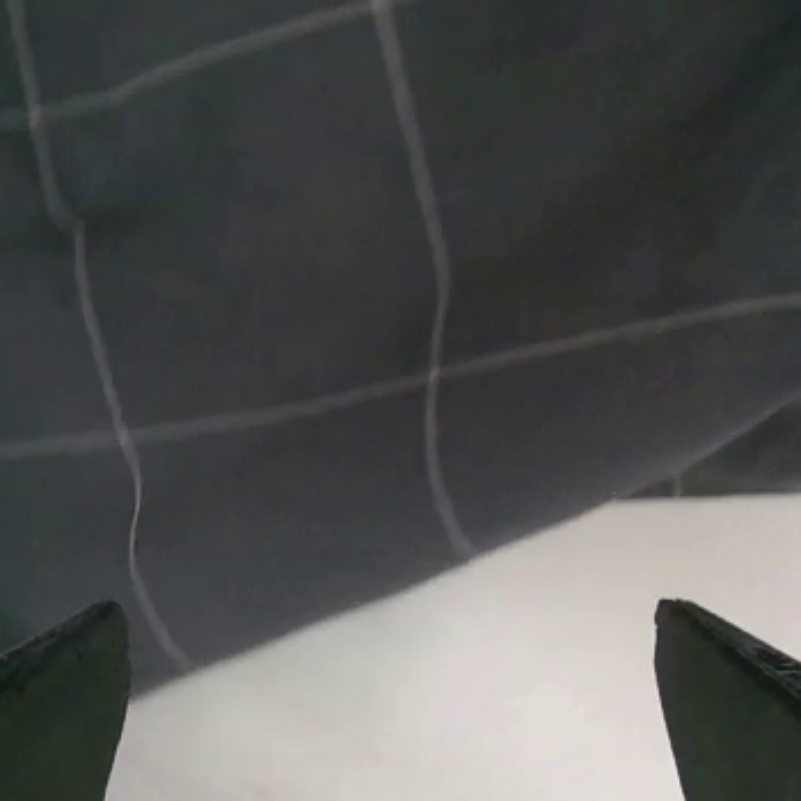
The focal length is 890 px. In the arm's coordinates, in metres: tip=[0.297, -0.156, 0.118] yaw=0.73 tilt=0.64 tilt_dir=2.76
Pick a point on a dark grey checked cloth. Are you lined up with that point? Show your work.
Dark grey checked cloth: at (250, 294)
Going straight down, the gripper lands at: (501, 483)
Error right in the picture ≈ -0.071 m
Error up in the picture ≈ 0.046 m
Picture right, in the arm's axes = (cos(yaw), sin(yaw)) = (cos(0.73), sin(0.73)) = (0.745, 0.667)
Picture up, in the arm's axes = (-sin(yaw), cos(yaw)) = (-0.667, 0.745)
Move = error right × picture right + error up × picture up = -0.071 × (0.745, 0.667) + 0.046 × (-0.667, 0.745) = (-0.084, -0.013) m
New position = tip + move = (0.297, -0.156) + (-0.084, -0.013) = (0.213, -0.169) m
Length of the move = √((-0.084)² + (-0.013)²) = 0.085 m
Lined up (within 0.02 m)? 0.085 ≥ 0.02, so no
